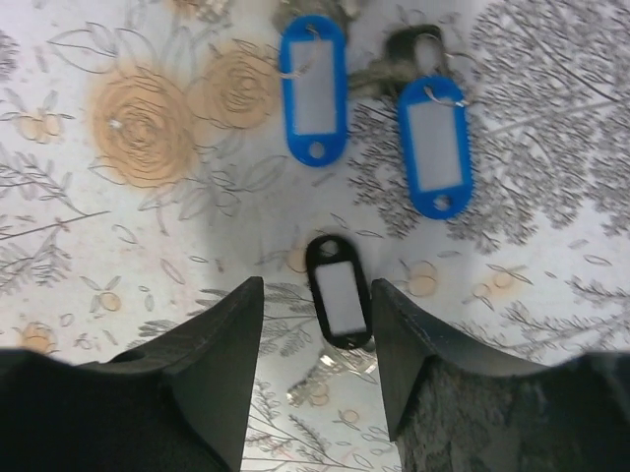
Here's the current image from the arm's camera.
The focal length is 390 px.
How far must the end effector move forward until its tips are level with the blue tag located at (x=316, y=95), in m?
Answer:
To be level with the blue tag located at (x=316, y=95), the gripper must still advance 0.039 metres.
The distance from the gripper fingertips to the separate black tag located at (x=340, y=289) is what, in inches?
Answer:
The gap from the gripper tips to the separate black tag located at (x=340, y=289) is around 0.4 inches.
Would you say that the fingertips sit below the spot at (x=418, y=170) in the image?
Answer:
Yes.
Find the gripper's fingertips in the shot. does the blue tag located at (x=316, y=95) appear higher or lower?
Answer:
In the shot, the blue tag located at (x=316, y=95) appears higher than the gripper's fingertips.
